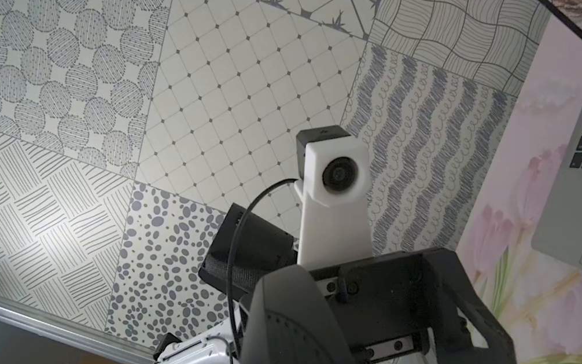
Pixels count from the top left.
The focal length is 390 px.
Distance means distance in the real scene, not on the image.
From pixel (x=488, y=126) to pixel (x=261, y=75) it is 16.2 inches.
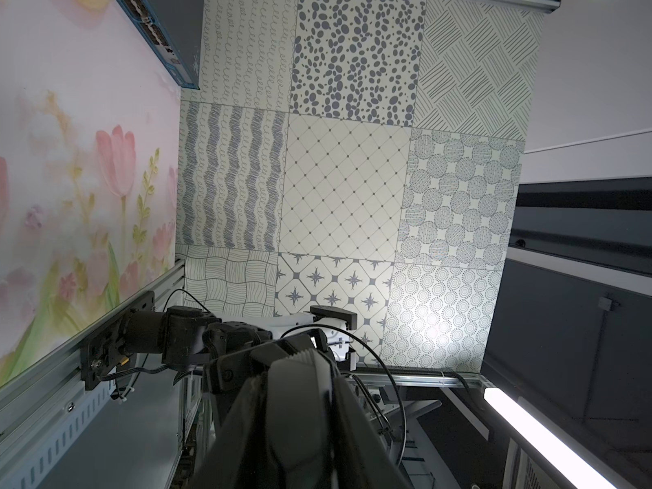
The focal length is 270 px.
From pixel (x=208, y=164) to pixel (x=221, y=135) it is 3.2 inches.
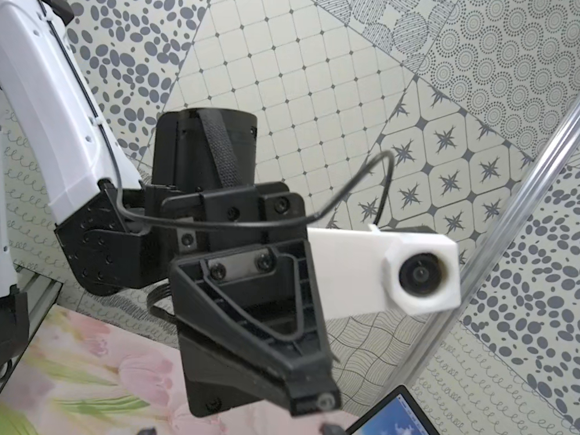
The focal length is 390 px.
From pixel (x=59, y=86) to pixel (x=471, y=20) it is 26.6 inches.
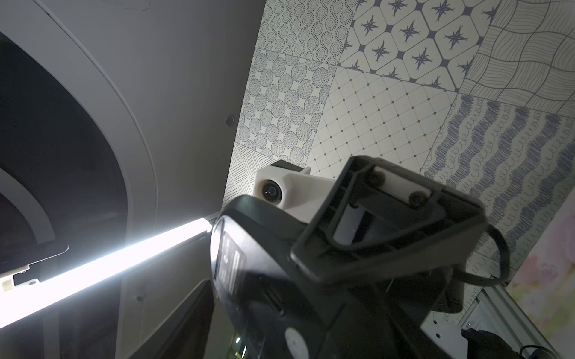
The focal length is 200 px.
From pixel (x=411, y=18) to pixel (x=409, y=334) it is 29.2 inches.
